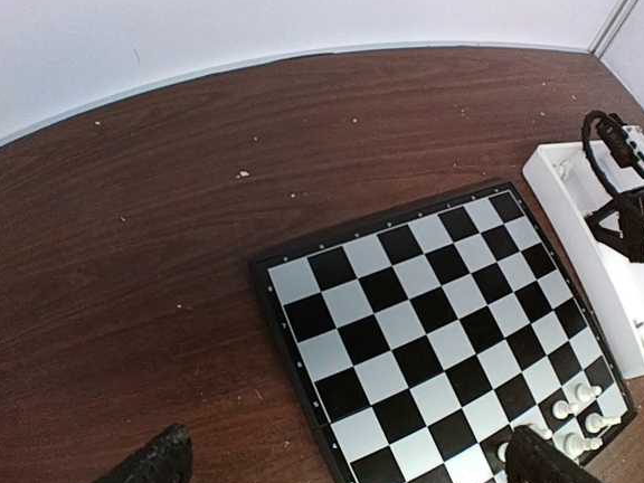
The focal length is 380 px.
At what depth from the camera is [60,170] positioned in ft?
1.172

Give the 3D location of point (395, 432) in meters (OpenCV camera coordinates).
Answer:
(0.051, 0.137, 0.244)

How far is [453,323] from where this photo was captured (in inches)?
11.19

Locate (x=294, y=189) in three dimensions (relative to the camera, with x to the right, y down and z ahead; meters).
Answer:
(-0.026, -0.049, 0.356)

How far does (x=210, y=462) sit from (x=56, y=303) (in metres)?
0.201

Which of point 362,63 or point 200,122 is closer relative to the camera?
point 200,122

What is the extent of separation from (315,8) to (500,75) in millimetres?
283

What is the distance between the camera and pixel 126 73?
415 mm

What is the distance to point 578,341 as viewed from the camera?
0.281 m

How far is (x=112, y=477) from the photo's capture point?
0.062 meters

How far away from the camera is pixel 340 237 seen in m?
0.315

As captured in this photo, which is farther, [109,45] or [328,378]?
[109,45]

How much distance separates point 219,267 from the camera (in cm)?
31.4

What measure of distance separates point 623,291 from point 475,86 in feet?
1.067

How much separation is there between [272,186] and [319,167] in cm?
5.1

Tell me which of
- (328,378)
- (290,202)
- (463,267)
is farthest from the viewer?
(290,202)

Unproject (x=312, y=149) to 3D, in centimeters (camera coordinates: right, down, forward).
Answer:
(-1.0, -9.5, 38.1)

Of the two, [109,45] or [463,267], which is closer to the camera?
[463,267]

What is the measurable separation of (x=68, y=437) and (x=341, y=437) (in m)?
0.226

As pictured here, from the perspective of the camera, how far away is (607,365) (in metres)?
0.270

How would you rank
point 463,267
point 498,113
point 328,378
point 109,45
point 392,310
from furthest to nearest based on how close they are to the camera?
1. point 498,113
2. point 109,45
3. point 463,267
4. point 392,310
5. point 328,378

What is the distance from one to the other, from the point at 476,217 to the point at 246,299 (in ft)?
0.727

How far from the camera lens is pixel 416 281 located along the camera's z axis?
30.0cm
